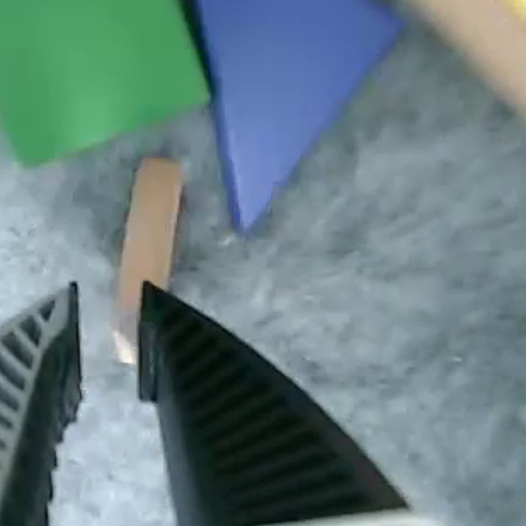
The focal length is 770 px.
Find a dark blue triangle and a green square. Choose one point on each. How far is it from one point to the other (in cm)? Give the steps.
Dark blue triangle: pixel (293, 38), depth ≈ 13.0 cm
Green square: pixel (67, 12), depth ≈ 12.5 cm
Offset in the image plane ≈ 3.8 cm
Depth offset = 13.0 - 12.5 = 0.5 cm
Straight-line distance = sqrt(offset in the image plane^2 + depth offset^2) = sqrt(3.8^2 + 0.5^2) = 3.8 cm
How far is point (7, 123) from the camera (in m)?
0.132
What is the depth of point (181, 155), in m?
0.149
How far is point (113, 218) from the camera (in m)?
0.155
